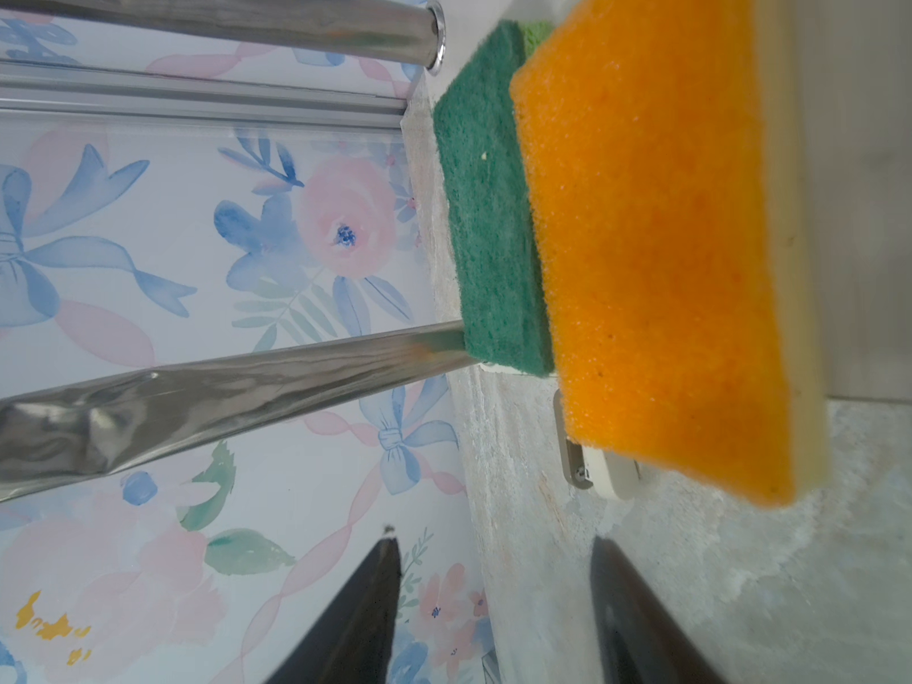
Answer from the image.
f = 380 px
Question: A list sorted from nearest to farthest from the camera puts the dark green sponge at (498,269) before the orange sponge at (654,96). Is that order wrong or correct?
Answer: wrong

Question: If you cut the photo vertically between the orange sponge at (654,96) and the dark green sponge at (498,269), would the dark green sponge at (498,269) be on the right-hand piece?
Answer: no

Question: From the camera's view, which side of the dark green sponge at (498,269) faces away from the orange sponge at (654,96), left or right, so a sideways reach there won't hit the orange sponge at (654,96)?
Answer: left

Question: Adding atmospheric haze in post, where far objects fade toward gray, which of the orange sponge at (654,96) or the dark green sponge at (498,269) would keep more of its original color?
Answer: the orange sponge

